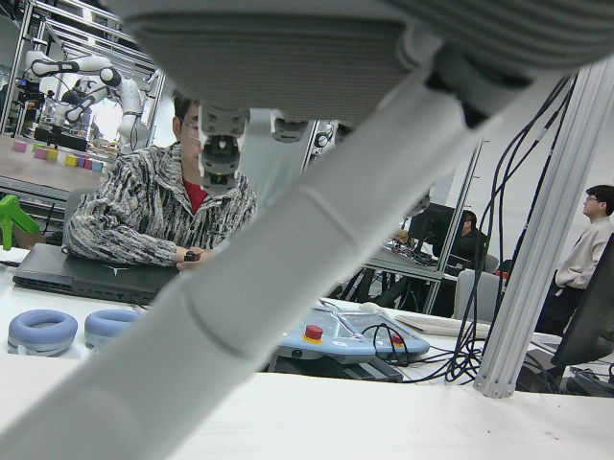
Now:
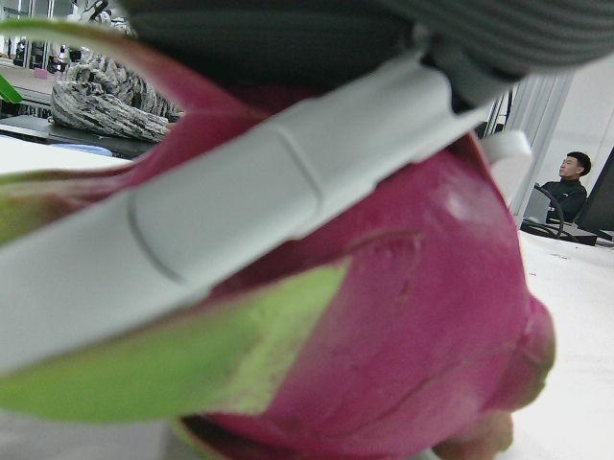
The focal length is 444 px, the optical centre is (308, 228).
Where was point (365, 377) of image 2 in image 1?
out of view
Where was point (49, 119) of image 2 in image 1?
[63, 248]
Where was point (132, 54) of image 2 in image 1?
out of view
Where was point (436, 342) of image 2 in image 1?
out of view
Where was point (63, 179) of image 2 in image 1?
out of view
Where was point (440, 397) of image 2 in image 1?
out of view
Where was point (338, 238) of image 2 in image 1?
out of view
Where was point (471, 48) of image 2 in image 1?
on the gripper
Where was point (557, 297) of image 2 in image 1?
out of view
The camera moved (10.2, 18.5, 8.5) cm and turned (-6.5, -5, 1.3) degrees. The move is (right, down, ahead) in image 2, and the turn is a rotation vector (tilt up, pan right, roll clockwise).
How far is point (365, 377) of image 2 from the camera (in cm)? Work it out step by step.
In image 1: out of view, so can't triangulate
Depth by eye ~ 8.7 cm
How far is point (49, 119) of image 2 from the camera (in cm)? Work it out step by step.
In image 1: (63, 248)
Lens distortion: small
With the camera's turn undone = (63, 248) rotated by (6.5, 5, -1.3) degrees = (111, 203)
Parallax in y = 203 - 119 = 84 px
Pixels from centre = 203 - 228 = -25 px
Depth = (focal length * move down - pixels from centre * move ahead) / parallax = (444 * 18.5 - (-25) * 8.5) / 84 = (8214 - (-212.5)) / 84 = 8426.5 / 84 = 100.3 cm
